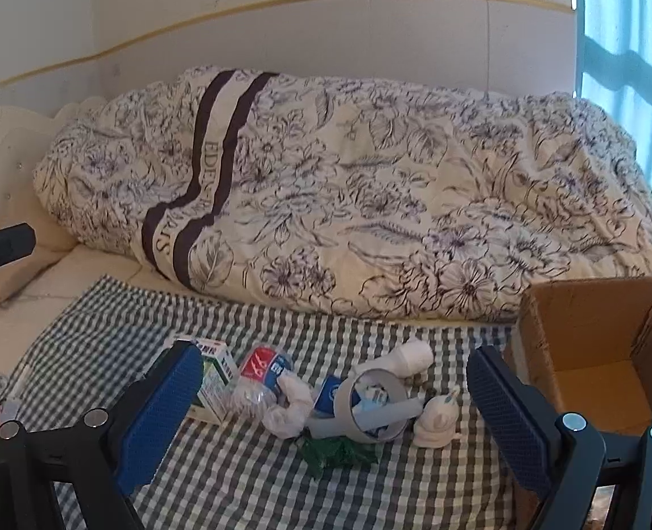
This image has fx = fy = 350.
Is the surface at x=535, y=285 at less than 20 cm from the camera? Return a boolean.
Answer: False
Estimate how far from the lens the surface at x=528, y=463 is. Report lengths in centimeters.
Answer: Around 6.7 cm
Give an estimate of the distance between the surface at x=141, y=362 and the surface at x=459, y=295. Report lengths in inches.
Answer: Around 19.0 in
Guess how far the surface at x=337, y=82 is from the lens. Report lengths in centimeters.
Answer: Around 78.3 cm
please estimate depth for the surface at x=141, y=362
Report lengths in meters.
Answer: Around 0.477 m
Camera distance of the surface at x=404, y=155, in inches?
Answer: Around 26.3 in
